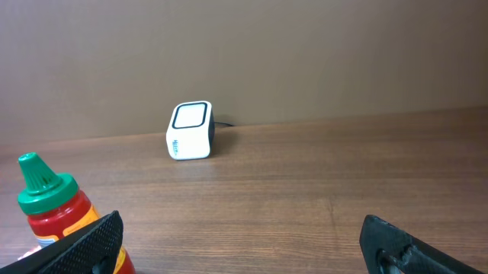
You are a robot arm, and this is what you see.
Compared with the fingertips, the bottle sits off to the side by 144 mm left.
